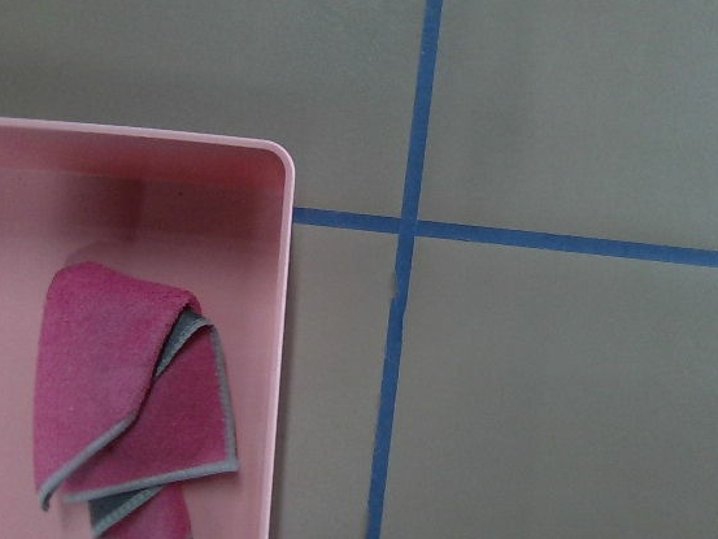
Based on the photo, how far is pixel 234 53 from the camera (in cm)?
36.8

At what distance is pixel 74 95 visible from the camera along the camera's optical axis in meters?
0.37

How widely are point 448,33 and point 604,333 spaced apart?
0.690ft

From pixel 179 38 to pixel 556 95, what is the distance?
0.23 meters

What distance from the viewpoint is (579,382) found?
380 millimetres

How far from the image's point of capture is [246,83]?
36.9 centimetres

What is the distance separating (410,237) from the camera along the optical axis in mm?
375

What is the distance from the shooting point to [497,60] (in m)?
0.37

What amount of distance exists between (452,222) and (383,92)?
91 mm

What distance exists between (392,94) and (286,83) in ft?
0.21

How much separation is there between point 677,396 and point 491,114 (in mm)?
214

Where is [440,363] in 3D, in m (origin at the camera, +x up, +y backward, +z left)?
(-0.059, -0.377, -0.051)

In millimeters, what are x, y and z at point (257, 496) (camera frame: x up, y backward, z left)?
(-144, -377, 64)

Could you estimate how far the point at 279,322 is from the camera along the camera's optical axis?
28.4 cm

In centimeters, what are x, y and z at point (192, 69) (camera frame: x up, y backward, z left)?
(12.2, -36.8, 10.2)

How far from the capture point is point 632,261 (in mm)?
379

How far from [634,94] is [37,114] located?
1.207ft

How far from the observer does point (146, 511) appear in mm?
360
